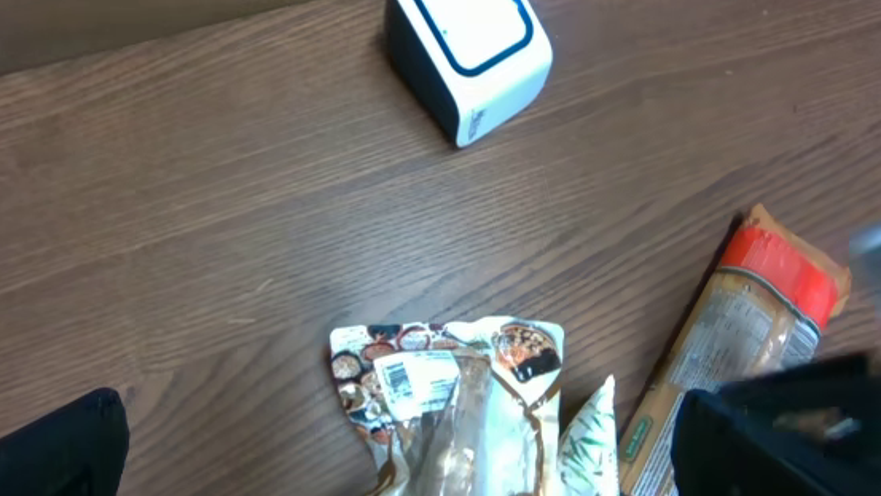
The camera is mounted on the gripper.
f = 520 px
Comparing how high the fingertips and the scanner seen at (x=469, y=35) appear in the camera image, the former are lower.
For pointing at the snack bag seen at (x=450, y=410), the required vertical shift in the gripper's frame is down.
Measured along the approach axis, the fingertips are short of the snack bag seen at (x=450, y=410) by 0.162 metres.
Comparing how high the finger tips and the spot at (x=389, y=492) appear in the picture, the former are higher.
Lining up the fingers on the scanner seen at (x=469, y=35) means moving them 0.052 metres right and 0.040 metres up.
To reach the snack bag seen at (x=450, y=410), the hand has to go right.
